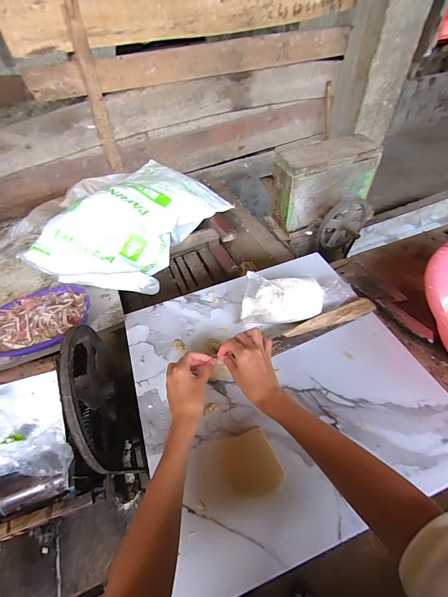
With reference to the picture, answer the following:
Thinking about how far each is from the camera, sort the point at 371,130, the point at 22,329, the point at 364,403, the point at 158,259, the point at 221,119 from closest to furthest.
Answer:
the point at 364,403, the point at 22,329, the point at 158,259, the point at 221,119, the point at 371,130

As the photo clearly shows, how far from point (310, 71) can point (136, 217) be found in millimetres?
1306

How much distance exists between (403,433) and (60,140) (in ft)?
4.976

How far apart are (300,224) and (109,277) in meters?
0.703

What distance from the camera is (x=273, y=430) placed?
0.456m

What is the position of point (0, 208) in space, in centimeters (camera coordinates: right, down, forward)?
(-97.5, -39.3, 123.6)

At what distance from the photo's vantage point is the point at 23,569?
53.7 centimetres

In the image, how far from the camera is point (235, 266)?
1161 millimetres

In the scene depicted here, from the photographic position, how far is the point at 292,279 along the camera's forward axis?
556mm

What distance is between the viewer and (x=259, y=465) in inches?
16.83

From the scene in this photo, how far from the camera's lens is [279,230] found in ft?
3.472

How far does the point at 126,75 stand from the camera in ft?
3.786

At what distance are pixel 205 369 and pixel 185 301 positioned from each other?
0.737 feet

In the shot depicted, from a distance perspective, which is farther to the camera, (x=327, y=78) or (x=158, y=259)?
(x=327, y=78)

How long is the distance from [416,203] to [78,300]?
6.951 ft

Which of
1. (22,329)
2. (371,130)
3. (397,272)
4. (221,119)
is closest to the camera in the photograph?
(397,272)

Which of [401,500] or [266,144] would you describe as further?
[266,144]

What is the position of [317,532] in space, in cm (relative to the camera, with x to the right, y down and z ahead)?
(12.4, 30.9, 37.5)

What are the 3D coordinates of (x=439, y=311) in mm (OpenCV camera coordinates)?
(348, 22, 459)

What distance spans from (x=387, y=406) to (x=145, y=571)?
1.327ft

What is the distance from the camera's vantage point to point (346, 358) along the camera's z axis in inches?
20.92

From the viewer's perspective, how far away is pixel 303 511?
39.0 centimetres

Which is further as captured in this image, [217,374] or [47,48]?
[47,48]
